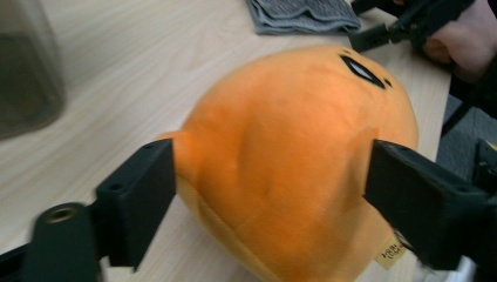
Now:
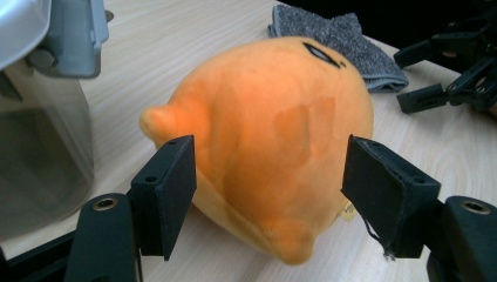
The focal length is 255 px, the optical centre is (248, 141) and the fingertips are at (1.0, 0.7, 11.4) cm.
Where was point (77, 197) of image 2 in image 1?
[49, 113]
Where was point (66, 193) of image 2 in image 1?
[36, 109]
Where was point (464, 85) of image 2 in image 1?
[402, 23]
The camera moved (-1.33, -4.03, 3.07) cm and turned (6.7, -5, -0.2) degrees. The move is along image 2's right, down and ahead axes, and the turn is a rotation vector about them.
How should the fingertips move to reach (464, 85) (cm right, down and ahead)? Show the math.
In image 1: (402, 23)
Lens distortion: small
Corrected for the turn = (402, 23) rotated by (-6.7, 5, 0.2) degrees = (426, 52)
Shift in x = 426 - 464 = -38 px
Pixels from centre = 426 - 248 = 178 px
Depth = (focal length * move right - pixels from centre * move ahead) / shift = (255 * (-1.33) - 178 * 3.07) / (-38) = (-339.15 - 546.46) / (-38) = -885.61 / (-38) = 23.3 cm
Right of the camera ≈ 20.0 cm
Down from the camera ≈ -5.2 cm
Offset = (right, down, depth) - fingertips = (20.0, -5.2, 23.3) - (1.0, 0.7, 11.4) = (19.0, -5.9, 11.9) cm
Between the fingers? no
